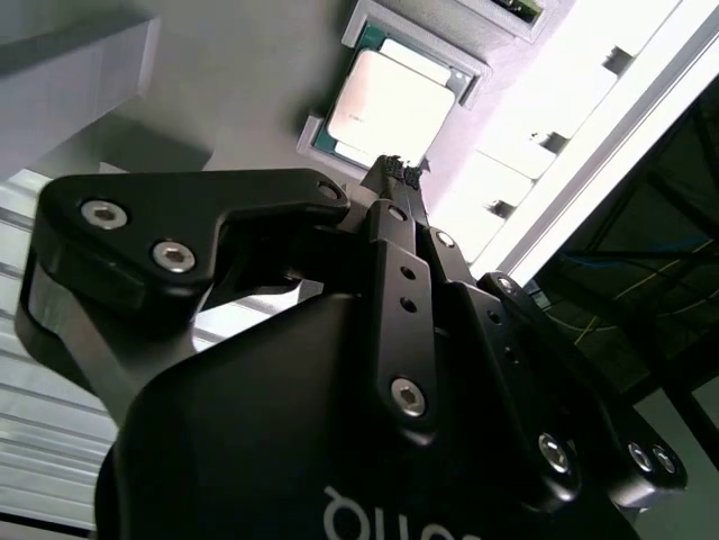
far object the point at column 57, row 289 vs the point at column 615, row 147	point at column 615, row 147
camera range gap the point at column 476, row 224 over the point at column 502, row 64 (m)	0.053
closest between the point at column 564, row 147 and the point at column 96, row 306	point at column 96, row 306
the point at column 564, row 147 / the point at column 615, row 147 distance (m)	0.024
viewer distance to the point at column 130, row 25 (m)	0.159
